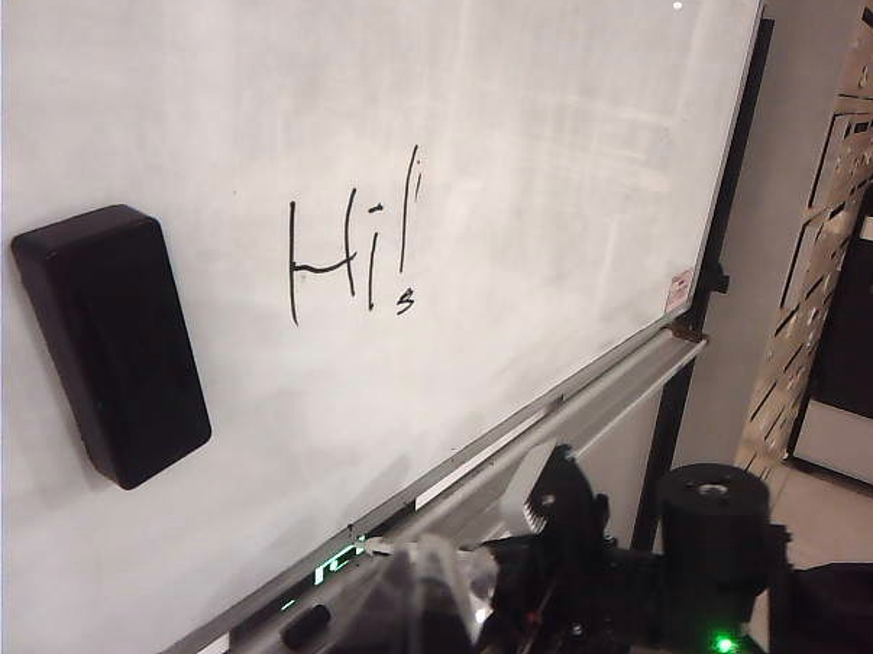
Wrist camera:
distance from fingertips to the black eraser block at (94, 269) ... 22.6cm
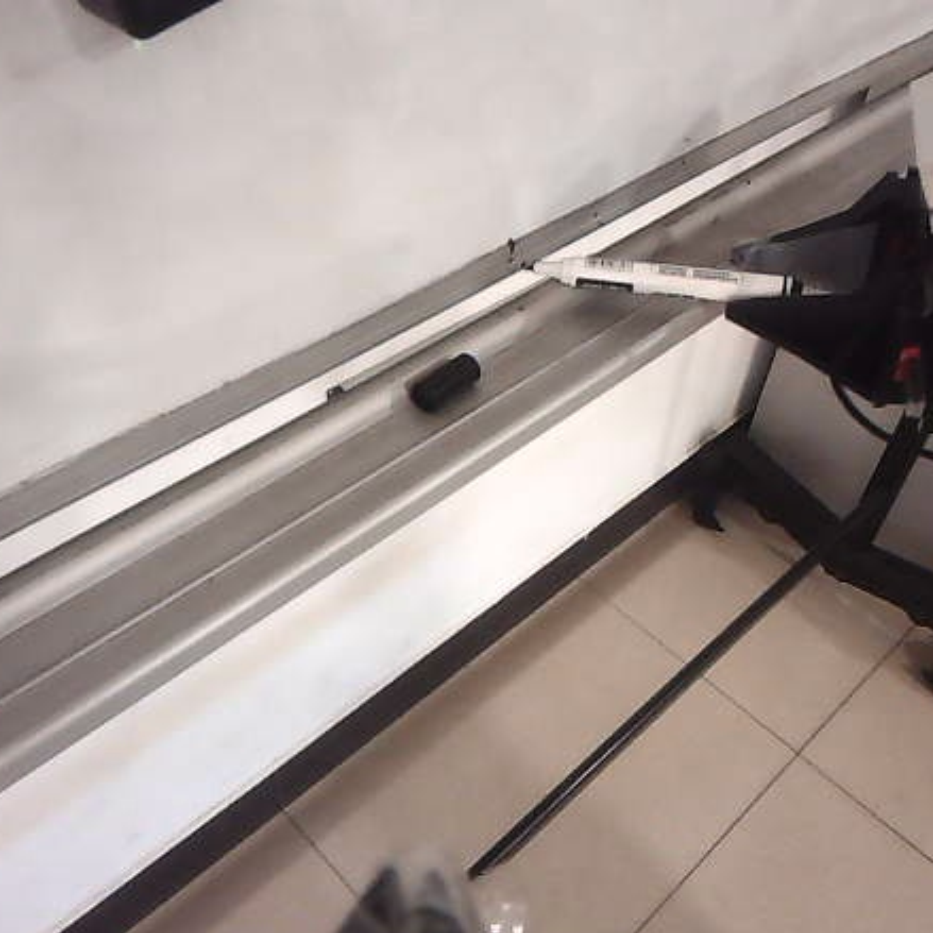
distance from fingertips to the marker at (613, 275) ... 42.7cm
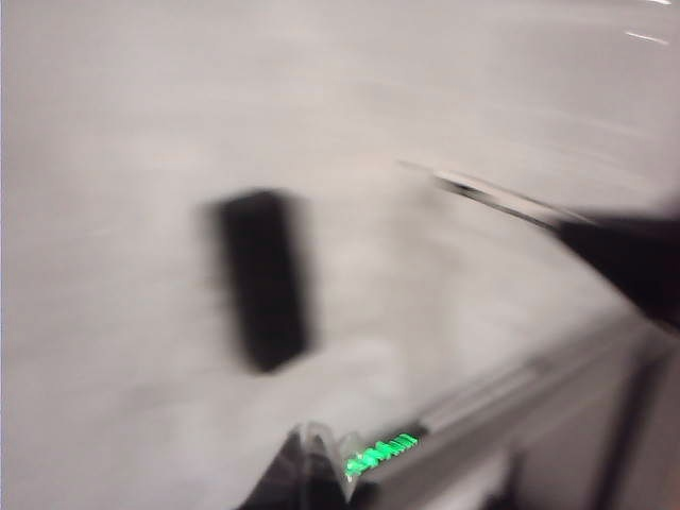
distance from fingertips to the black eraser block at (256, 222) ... 20.8cm
